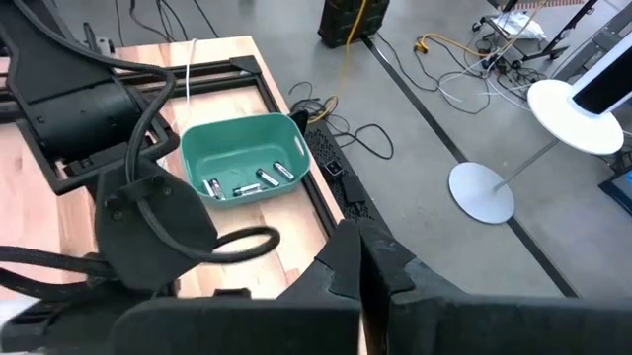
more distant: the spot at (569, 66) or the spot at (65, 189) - the spot at (569, 66)
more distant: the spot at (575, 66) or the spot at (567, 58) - the spot at (567, 58)
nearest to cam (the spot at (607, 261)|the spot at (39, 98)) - the spot at (39, 98)
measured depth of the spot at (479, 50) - 2.7 m
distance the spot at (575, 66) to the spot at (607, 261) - 1.5 m
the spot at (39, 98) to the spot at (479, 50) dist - 3.1 m
